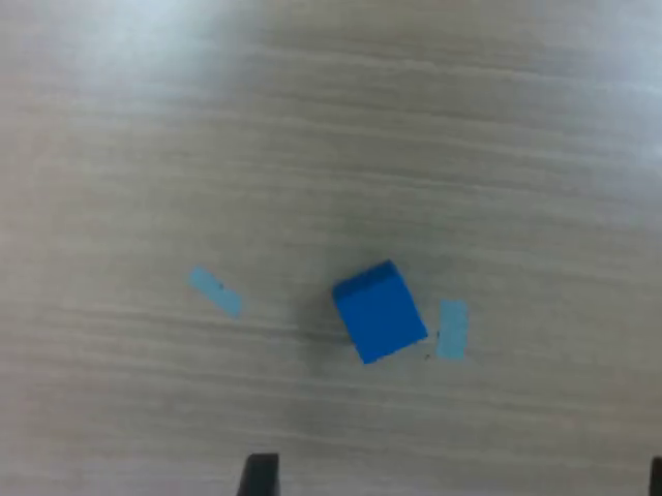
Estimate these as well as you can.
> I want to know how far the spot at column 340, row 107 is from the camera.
It's roughly 23.2 centimetres from the lens.
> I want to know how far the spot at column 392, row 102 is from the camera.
It's roughly 23.2 centimetres from the lens.
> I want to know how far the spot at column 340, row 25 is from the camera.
It's roughly 22.7 centimetres from the lens.
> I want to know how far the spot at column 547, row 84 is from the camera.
It's roughly 23.3 centimetres from the lens.
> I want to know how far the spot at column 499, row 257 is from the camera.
It's roughly 24.3 centimetres from the lens.
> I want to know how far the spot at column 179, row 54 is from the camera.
It's roughly 22.7 centimetres from the lens.
